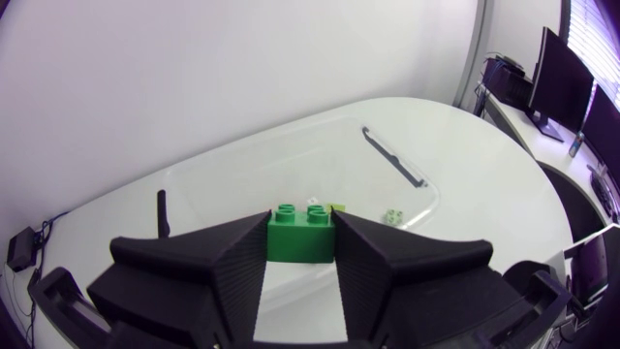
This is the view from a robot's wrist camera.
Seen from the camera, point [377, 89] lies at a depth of 754 mm.
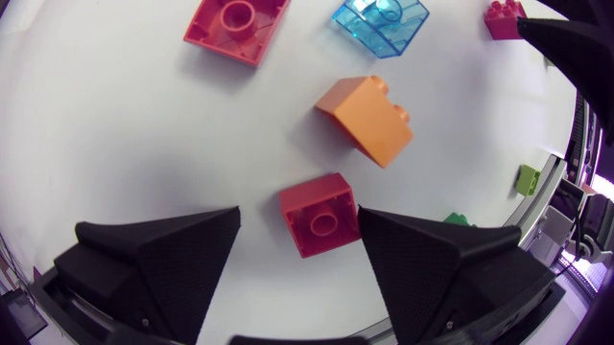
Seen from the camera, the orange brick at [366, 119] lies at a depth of 74 mm.
